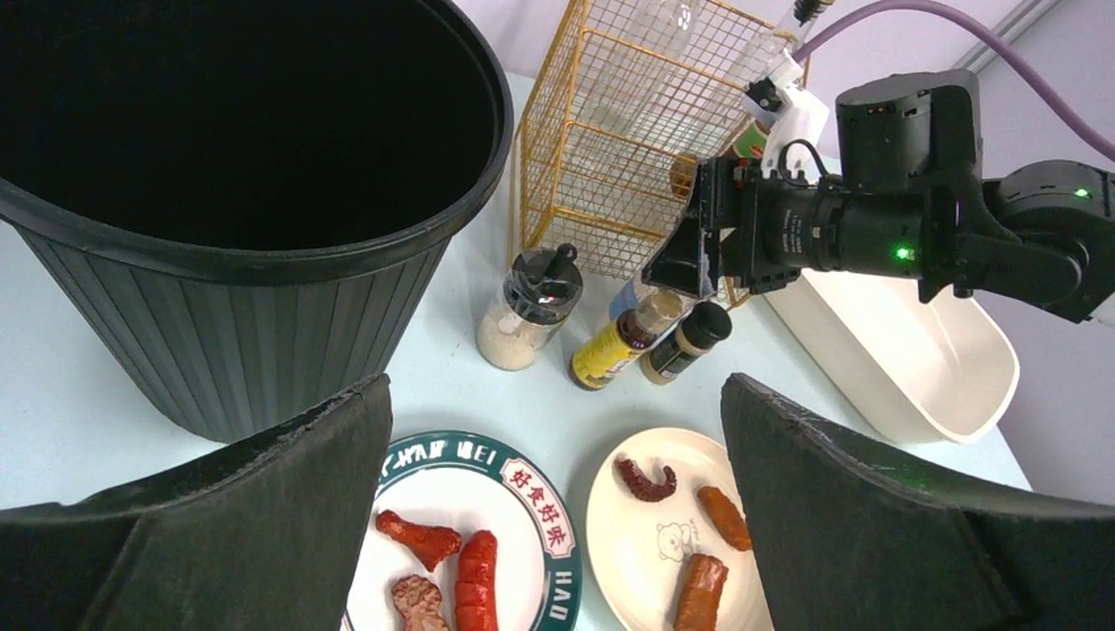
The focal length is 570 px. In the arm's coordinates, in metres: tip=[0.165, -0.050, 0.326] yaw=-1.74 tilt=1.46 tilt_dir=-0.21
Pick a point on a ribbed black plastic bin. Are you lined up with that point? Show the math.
Ribbed black plastic bin: pixel (253, 145)
Going straight down, the gripper lands at: (396, 575)
Error right in the picture: about -0.154 m
Error up in the picture: about 0.252 m
Picture right, in the arm's axes = (cos(yaw), sin(yaw)) = (cos(-1.74), sin(-1.74)) = (-0.168, -0.986)
Picture up, in the arm's axes = (-sin(yaw), cos(yaw)) = (0.986, -0.168)
Move = error right * picture right + error up * picture up = -0.154 * (-0.168, -0.986) + 0.252 * (0.986, -0.168) = (0.274, 0.110) m
Goal = tip + move = (0.165, -0.050) + (0.274, 0.110) = (0.439, 0.060) m
Distance to move = sqrt(0.274^2 + 0.110^2) = 0.295 m
Lined up (within 0.02 m)? 0.295 >= 0.02, so no
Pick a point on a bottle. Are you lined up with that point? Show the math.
Bottle: pixel (702, 329)
Going straight down, the gripper lands at: (396, 575)
Error right in the picture: about 0.229 m
Error up in the picture: about 0.205 m
Picture right, in the arm's axes = (cos(yaw), sin(yaw)) = (cos(-1.74), sin(-1.74)) = (-0.168, -0.986)
Picture up, in the arm's axes = (-sin(yaw), cos(yaw)) = (0.986, -0.168)
Move = error right * picture right + error up * picture up = 0.229 * (-0.168, -0.986) + 0.205 * (0.986, -0.168) = (0.164, -0.260) m
Goal = tip + move = (0.165, -0.050) + (0.164, -0.260) = (0.329, -0.310) m
Distance to move = sqrt(0.164^2 + (-0.260)^2) = 0.307 m
Lined up (within 0.02 m)? 0.307 >= 0.02, so no
